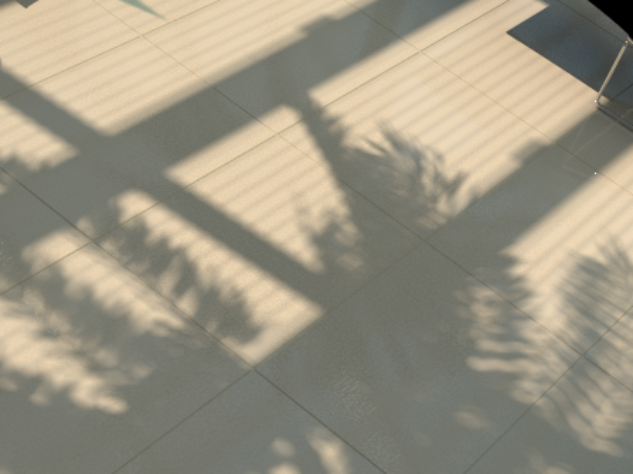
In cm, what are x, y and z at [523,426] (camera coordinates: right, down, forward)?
(78, 71, 461)

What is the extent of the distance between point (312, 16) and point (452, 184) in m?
1.26

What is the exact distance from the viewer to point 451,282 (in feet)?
16.8

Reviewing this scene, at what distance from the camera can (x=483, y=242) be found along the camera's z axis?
535 centimetres

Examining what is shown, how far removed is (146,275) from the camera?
469cm

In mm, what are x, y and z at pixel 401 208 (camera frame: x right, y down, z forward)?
(362, -112, 5378)

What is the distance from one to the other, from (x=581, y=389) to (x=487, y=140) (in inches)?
59.4

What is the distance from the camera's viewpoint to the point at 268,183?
17.3 feet

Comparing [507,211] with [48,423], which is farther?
[507,211]

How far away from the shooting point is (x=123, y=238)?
4.81m

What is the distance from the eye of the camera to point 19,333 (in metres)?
4.32

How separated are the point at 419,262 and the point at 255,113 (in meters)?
1.05

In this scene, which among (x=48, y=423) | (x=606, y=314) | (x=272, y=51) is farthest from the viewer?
(x=272, y=51)

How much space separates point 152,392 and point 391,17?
290 centimetres

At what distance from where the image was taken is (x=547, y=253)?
5409 mm

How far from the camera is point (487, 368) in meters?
4.79

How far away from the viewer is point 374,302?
491cm

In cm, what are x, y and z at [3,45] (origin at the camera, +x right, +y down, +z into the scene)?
(-135, -81, 550)

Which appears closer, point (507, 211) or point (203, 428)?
point (203, 428)

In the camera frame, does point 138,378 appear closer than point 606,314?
Yes

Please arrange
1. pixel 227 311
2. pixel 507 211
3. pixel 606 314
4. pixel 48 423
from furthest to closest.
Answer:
pixel 507 211
pixel 606 314
pixel 227 311
pixel 48 423

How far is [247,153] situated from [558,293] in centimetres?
144

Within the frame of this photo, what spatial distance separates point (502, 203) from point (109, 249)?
1829 millimetres
